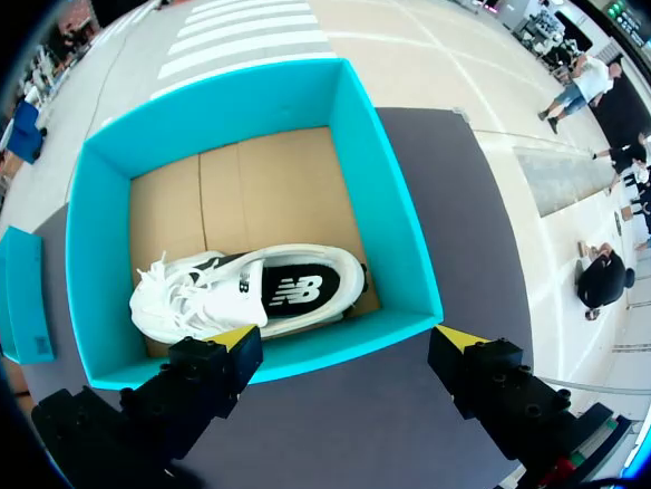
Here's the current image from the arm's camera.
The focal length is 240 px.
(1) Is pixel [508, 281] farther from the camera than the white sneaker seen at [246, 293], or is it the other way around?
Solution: pixel [508, 281]
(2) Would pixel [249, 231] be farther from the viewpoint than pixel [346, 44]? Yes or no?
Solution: no
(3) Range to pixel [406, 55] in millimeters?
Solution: 1504
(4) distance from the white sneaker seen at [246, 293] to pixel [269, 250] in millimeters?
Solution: 44
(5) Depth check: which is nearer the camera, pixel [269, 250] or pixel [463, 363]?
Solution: pixel [463, 363]
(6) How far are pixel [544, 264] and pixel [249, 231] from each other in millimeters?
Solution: 2023
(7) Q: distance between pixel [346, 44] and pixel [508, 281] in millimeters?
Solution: 2111
